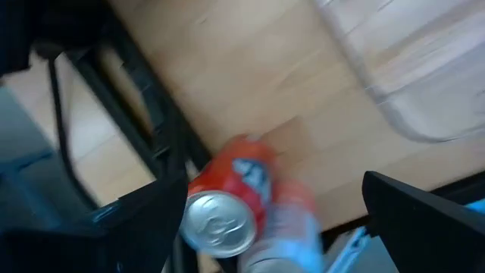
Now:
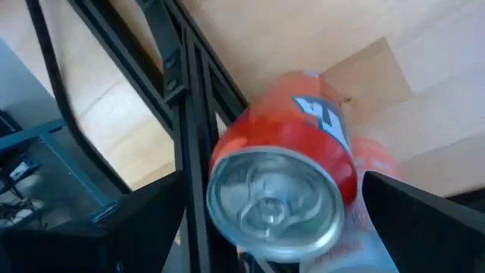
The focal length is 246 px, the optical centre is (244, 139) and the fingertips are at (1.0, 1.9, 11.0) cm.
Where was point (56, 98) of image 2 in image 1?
[59, 148]
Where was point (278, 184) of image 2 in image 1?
[221, 211]
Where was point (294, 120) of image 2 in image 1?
[230, 175]
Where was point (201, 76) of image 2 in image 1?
[179, 139]
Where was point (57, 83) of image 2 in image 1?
[61, 137]
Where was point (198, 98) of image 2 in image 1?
[176, 154]
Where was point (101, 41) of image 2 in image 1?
[105, 109]
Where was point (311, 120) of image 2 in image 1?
[239, 176]
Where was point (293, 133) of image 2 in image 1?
[229, 183]
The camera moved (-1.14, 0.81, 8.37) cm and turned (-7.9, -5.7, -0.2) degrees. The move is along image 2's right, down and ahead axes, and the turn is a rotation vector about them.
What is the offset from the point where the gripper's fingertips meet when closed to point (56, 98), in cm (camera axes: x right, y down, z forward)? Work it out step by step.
Match in image 1: (59, 148)
Lens distortion: small
With the camera's turn undone = (59, 148) rotated by (7.9, 5.7, 0.2) degrees = (94, 114)
Shift in x = 94 - 56 = 38 px
Pixels from centre = 94 - 244 = -150 px
Depth = (focal length · move right - pixels from centre · move ahead) / shift = (246 · (-1.14) - (-150) · 8.37) / 38 = (-280.44 - (-1255.5)) / 38 = 975.06 / 38 = 25.7 cm
Right of the camera ≈ -19.9 cm
Down from the camera ≈ -4.3 cm
From the fingertips = (right, down, depth) - fingertips = (-19.9, -4.3, 25.7) - (1.0, 1.9, 11.0) = (-20.9, -6.2, 14.7) cm
Between the fingers? no
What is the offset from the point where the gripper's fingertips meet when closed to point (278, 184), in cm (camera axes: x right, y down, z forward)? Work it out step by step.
Match in image 1: (221, 211)
Lens distortion: small
With the camera's turn undone = (221, 211) rotated by (7.9, 5.7, 0.2) degrees = (246, 175)
Shift in x = 246 - 278 = -32 px
Pixels from centre = 246 - 244 = 2 px
Depth = (focal length · move right - pixels from centre · move ahead) / shift = (246 · (-1.14) - 2 · 8.37) / (-32) = (-280.44 - 16.74) / (-32) = -297.18 / (-32) = 9.3 cm
Right of the camera = (x - centre x) · depth / focal length = (278 - 244) · 9.3 / 246 = 1.3 cm
Down from the camera = (y - centre y) · depth / focal length = (184 - 139) · 9.3 / 246 = 1.7 cm
From the fingertips = (right, down, depth) - fingertips = (1.3, 1.7, 9.3) - (1.0, 1.9, 11.0) = (0.3, -0.2, -1.7) cm
Between the fingers? yes
